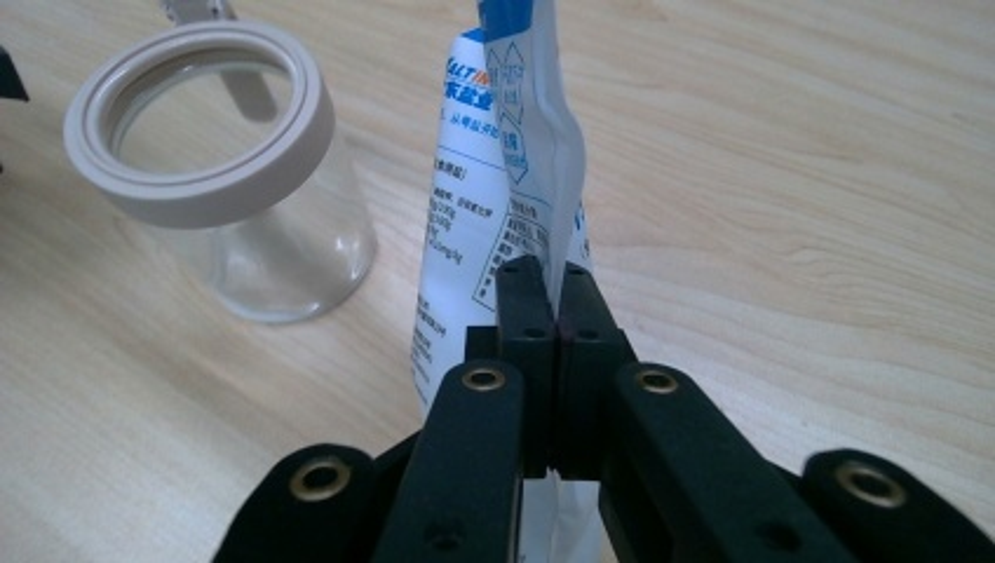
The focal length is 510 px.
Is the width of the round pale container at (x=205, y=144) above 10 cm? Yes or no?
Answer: No
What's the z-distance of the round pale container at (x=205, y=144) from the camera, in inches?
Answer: 10.6 in
